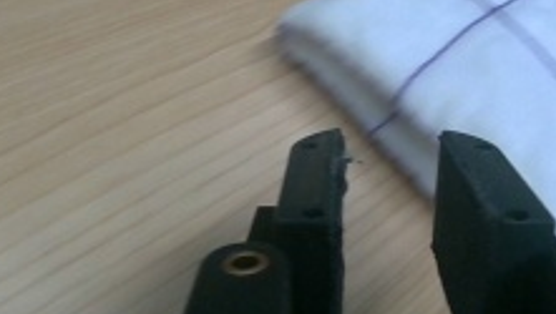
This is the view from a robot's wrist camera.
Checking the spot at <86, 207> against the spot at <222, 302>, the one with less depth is the spot at <222, 302>.
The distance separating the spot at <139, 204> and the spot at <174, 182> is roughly 1.0 cm.
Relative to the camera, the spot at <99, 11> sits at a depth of 17.6 cm.
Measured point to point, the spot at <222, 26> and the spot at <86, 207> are 7.3 cm apart.
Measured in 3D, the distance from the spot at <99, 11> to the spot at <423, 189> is 11.3 cm.
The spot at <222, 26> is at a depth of 17.6 cm.
